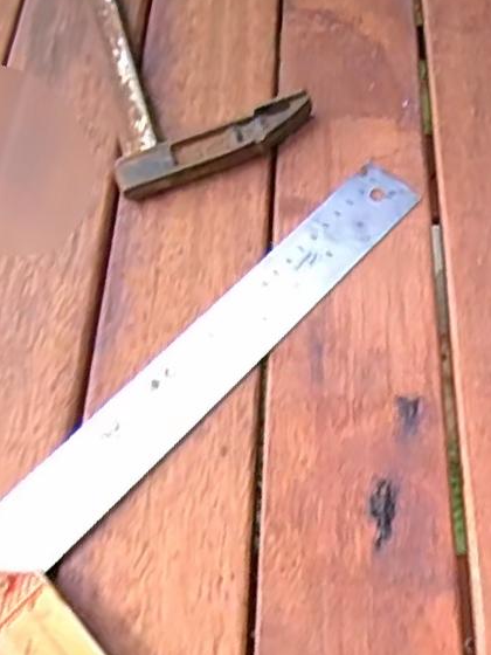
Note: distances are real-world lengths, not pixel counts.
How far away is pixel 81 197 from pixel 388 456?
0.230 m

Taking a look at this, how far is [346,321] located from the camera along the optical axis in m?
0.369

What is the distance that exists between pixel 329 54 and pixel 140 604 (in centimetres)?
33.0

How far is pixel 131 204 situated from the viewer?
1.363ft

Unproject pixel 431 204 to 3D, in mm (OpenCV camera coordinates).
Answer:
(109, -72, 400)

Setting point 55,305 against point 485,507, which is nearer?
point 485,507

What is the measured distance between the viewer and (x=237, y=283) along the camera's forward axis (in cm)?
38.5

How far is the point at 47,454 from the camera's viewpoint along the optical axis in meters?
0.368

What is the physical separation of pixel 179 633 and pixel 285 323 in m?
0.150

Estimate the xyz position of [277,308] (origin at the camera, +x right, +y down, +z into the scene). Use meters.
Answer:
(0.018, -0.011, 0.378)

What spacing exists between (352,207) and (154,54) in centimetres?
17.7

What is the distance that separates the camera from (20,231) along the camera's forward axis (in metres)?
0.422

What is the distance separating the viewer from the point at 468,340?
356 mm

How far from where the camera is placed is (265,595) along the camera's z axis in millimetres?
330

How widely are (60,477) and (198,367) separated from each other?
0.082 meters

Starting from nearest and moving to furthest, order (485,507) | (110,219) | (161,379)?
(485,507) → (161,379) → (110,219)

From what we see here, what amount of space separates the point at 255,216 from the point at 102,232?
3.46 inches

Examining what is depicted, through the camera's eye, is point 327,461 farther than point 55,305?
No

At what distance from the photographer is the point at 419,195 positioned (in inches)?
15.50

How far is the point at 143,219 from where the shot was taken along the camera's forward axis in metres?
0.411

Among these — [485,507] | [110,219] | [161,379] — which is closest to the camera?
[485,507]

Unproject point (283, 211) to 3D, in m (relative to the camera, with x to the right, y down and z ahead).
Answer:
(0.022, -0.067, 0.402)
